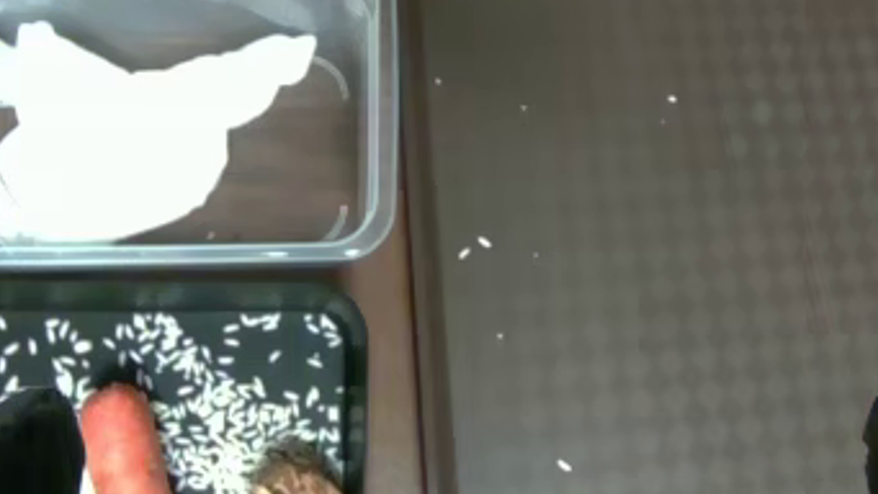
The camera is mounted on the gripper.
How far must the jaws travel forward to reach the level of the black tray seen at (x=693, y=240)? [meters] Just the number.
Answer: 0.289
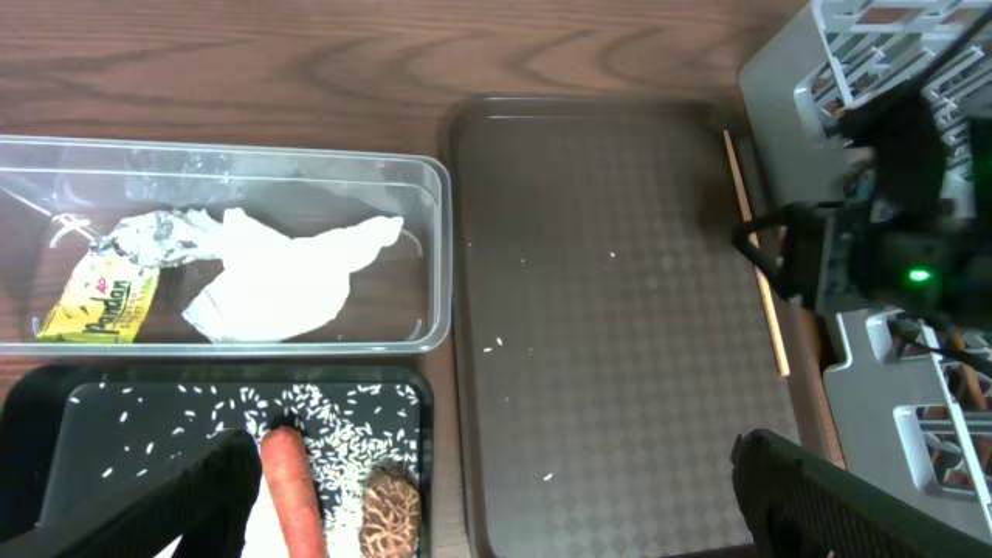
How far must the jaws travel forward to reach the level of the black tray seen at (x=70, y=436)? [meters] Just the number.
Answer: 0.192
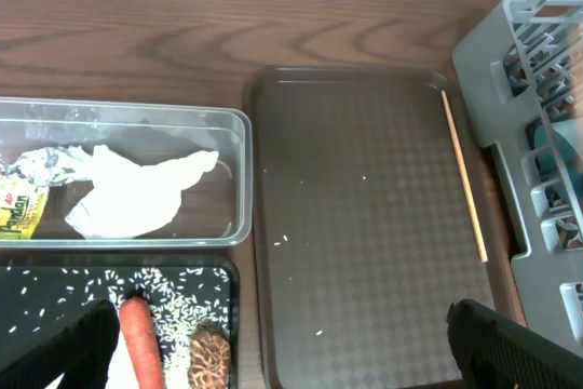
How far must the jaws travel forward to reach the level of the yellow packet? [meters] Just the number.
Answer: 0.213
